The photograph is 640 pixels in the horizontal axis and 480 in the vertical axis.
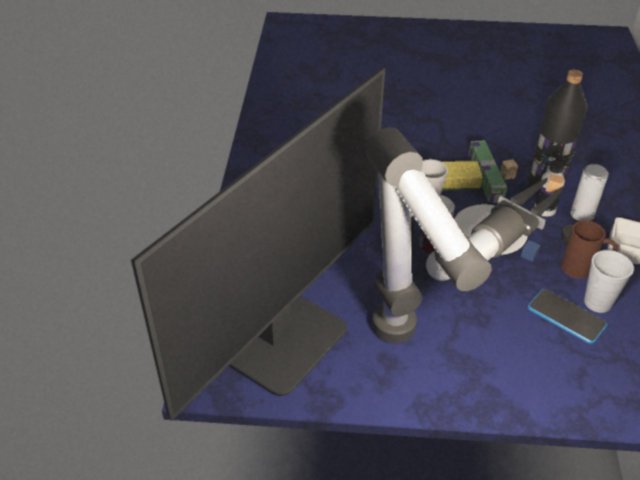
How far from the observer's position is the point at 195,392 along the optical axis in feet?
4.208

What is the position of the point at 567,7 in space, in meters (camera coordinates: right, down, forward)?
(1.478, -1.389, 4.547)

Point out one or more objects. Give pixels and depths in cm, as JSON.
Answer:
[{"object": "monitor", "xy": [262, 259], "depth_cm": 127.9}, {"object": "cube", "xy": [530, 250], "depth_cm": 165.4}]

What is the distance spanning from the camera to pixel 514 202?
1.375 m

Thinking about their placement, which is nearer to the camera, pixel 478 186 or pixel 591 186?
pixel 591 186

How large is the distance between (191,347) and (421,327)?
1.708 ft

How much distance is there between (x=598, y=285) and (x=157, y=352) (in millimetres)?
883

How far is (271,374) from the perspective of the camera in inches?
56.47

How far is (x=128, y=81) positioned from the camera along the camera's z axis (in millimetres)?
3927

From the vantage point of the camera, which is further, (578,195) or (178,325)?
(578,195)

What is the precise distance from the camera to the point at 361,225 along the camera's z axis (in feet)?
5.121

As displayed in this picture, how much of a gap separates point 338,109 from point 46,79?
308.9 cm

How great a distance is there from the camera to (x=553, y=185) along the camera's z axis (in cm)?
142.9

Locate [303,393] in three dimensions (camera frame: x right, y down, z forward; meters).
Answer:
(-0.031, 0.285, 1.416)

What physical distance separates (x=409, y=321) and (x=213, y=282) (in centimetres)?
47.5

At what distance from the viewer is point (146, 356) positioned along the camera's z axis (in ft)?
8.691

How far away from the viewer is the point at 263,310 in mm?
1361

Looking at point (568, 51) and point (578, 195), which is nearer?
point (578, 195)
